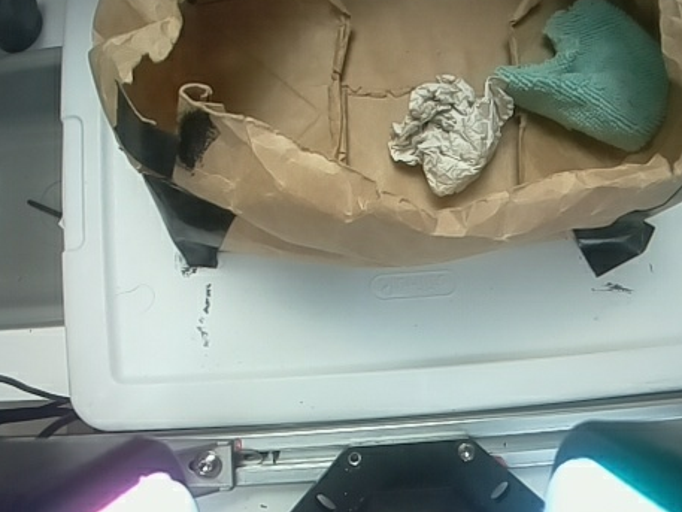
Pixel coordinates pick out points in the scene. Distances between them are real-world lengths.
Input: Pixel <526, 64> and pixel <111, 17>: distance?
Output: 0.224 m
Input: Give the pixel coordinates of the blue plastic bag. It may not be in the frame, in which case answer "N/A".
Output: N/A
Input: Can the camera see the brown paper bag right now? (Y/N)
Output: Y
Input: Find a teal cloth. Give the pixel, then the depth in m. It may not be in the frame, in which case answer "N/A".
Output: <587, 66>, 0.266 m
